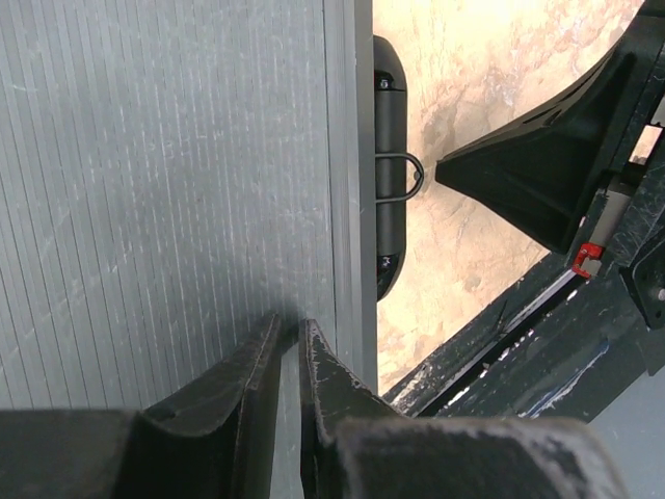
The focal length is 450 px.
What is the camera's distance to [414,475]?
3.1cm

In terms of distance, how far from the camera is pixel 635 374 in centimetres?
38.1

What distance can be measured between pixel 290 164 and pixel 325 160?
0.012m

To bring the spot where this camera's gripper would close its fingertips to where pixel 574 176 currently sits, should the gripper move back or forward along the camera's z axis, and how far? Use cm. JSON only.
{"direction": "forward", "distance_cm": 5.3}

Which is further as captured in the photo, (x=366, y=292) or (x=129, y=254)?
(x=366, y=292)

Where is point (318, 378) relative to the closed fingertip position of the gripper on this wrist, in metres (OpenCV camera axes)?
(0.011, 0.001, -0.057)

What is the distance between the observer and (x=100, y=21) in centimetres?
11.5

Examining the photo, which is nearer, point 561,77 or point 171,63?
point 171,63

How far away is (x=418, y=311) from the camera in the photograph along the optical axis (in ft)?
0.974

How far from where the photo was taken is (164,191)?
0.130 m

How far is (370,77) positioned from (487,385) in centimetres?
26.1

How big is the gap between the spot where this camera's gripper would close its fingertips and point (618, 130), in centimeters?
14.0

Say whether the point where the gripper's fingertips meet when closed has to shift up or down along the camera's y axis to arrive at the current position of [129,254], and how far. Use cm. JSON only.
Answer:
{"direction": "up", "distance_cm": 2.4}

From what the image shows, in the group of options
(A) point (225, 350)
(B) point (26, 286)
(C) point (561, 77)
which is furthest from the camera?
(C) point (561, 77)

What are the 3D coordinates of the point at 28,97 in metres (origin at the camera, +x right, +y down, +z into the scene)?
(-0.079, -0.040, 0.112)

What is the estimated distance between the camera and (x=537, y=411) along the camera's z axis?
34.9 cm

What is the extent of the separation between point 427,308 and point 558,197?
0.381 feet

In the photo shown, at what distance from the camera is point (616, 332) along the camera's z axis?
1.190ft

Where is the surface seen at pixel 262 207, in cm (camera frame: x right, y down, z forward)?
(-2.2, -1.3, 14.2)

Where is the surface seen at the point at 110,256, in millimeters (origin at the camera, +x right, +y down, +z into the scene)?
(-65, 2, 127)

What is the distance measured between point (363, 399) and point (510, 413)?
0.307 meters

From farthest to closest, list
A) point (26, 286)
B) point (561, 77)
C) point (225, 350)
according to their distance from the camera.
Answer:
point (561, 77) → point (225, 350) → point (26, 286)

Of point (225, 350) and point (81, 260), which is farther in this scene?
point (225, 350)

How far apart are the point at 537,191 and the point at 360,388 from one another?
167 mm

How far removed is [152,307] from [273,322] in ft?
0.123

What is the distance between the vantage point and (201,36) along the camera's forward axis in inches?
4.90

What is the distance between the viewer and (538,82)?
0.949 feet
